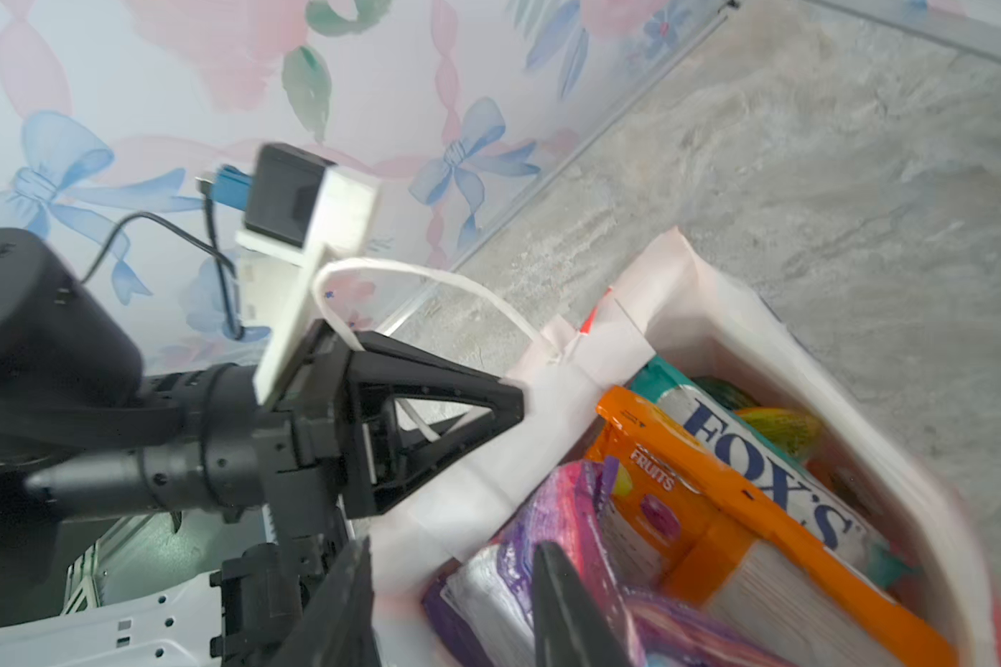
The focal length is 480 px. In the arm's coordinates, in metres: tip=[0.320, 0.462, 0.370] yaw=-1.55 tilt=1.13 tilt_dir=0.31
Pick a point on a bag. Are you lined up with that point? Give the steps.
Bag: at (676, 311)
Going straight down, the gripper lands at: (695, 608)
Offset right in the image ≈ 0.049 m (measured in the arm's xy plane; from this camera angle, the point appears left of the landing spot)
Offset up in the image ≈ 0.100 m
Image right, in the arm's axes = (cos(yaw), sin(yaw)) = (cos(-1.55), sin(-1.55)) = (0.021, -1.000)
Image up, in the arm's axes = (-sin(yaw), cos(yaw)) = (1.000, 0.021)
Move = offset right × image right + offset up × image up = 0.049 × (0.021, -1.000) + 0.100 × (1.000, 0.021) = (0.101, -0.047) m
Goal = tip + move = (0.320, 0.462) + (0.101, -0.047) = (0.421, 0.415) m
Length of the move = √(0.101² + (-0.047)²) = 0.111 m
Lined up (within 0.02 m)? 0.111 ≥ 0.02, so no
